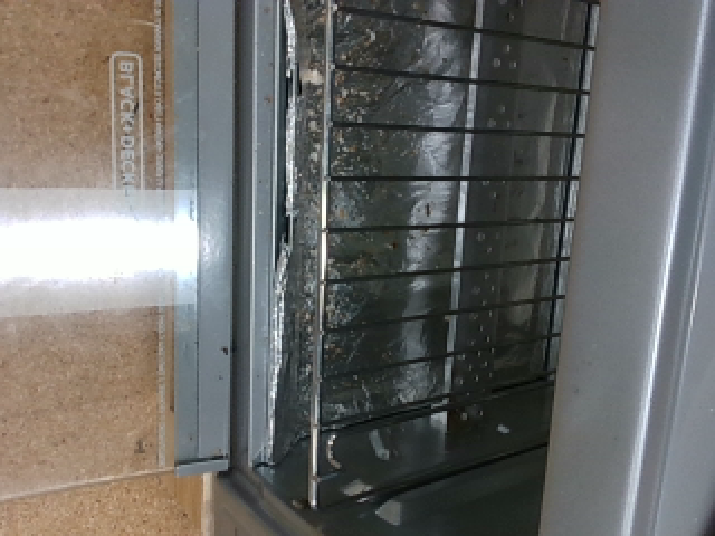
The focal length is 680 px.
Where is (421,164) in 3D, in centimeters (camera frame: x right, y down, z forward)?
(2.6, -4.9, 33.3)

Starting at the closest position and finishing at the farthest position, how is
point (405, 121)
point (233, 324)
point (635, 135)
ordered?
point (635, 135), point (233, 324), point (405, 121)

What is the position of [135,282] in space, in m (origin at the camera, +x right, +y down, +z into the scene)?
(-0.114, 0.009, 0.336)

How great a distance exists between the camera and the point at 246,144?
27.1cm

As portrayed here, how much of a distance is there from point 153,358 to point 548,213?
0.757ft

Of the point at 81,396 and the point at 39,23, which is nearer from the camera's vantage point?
the point at 39,23

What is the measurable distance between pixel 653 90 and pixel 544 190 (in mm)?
240

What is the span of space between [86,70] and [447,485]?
239 millimetres

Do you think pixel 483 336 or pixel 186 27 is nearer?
pixel 186 27

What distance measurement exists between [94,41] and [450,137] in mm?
169

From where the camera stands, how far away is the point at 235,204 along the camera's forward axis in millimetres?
279

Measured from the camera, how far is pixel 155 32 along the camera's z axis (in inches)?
12.46

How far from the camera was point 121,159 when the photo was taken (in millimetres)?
321

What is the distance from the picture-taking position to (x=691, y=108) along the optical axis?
0.490 ft

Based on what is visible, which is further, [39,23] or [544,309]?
[544,309]

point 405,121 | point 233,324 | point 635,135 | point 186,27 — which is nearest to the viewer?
point 635,135

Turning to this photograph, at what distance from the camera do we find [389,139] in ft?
1.05

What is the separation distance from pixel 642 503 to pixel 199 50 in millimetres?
213

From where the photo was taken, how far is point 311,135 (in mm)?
283

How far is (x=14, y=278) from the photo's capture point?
0.31 metres

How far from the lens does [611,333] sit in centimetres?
16.4

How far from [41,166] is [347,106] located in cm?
13.7

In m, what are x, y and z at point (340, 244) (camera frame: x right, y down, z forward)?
(-0.013, -0.010, 0.316)
